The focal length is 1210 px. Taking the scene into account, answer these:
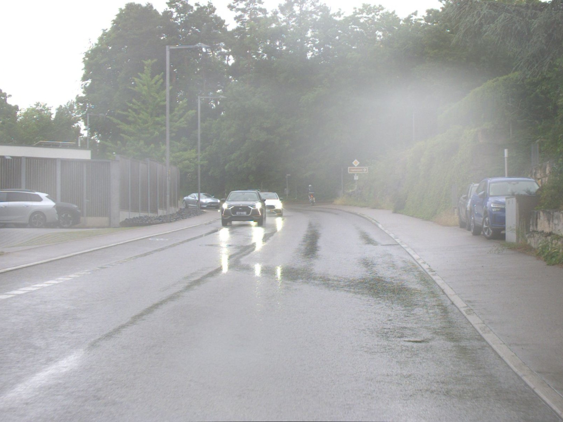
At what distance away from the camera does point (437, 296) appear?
58.0 ft

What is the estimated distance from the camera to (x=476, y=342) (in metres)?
12.4

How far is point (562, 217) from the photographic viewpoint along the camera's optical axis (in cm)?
2440

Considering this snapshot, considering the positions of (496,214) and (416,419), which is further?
(496,214)

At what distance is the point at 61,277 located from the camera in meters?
20.4

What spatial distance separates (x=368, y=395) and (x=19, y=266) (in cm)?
1460

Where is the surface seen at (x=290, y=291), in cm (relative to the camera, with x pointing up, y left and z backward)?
(-122, -14, -1849)

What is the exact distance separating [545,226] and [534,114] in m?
19.5

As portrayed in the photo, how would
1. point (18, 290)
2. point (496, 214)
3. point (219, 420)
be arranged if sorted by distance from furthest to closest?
1. point (496, 214)
2. point (18, 290)
3. point (219, 420)

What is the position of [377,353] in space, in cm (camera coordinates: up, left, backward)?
(-133, -90, -1131)

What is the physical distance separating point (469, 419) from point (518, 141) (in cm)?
3815

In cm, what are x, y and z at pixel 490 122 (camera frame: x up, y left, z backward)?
(344, -820, -4731)

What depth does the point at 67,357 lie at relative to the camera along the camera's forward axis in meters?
10.9

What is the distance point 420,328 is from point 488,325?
0.77 meters

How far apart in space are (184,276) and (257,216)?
31.1m

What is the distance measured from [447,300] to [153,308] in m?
4.41

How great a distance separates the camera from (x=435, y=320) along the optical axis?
47.6ft

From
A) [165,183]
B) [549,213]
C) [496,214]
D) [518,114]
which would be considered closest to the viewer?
[549,213]

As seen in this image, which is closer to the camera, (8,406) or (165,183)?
(8,406)

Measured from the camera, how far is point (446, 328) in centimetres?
1373

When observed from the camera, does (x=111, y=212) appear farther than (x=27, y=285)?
Yes

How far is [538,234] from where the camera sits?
28.2 meters

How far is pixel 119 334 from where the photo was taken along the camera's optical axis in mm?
12652
